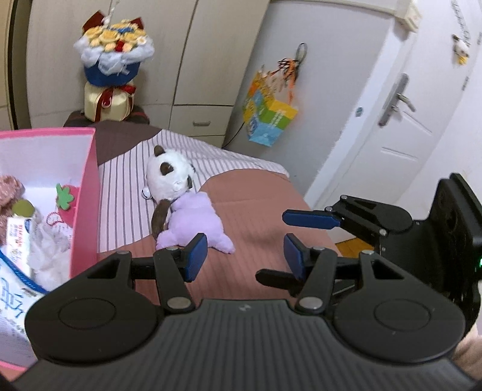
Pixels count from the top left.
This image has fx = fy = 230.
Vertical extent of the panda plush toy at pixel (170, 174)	75 mm
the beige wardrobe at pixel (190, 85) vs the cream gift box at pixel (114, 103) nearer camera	the cream gift box
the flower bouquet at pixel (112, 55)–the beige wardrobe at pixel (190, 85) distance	513 mm
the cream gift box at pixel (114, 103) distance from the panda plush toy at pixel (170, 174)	541 mm
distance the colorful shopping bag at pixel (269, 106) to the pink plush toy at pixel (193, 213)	567 mm
